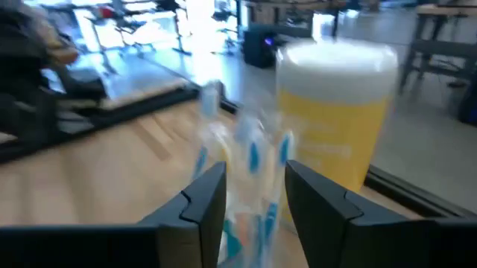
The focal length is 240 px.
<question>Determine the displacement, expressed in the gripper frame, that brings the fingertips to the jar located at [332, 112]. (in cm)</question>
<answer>right by 7 centimeters, up by 0 centimeters, forward by 10 centimeters</answer>
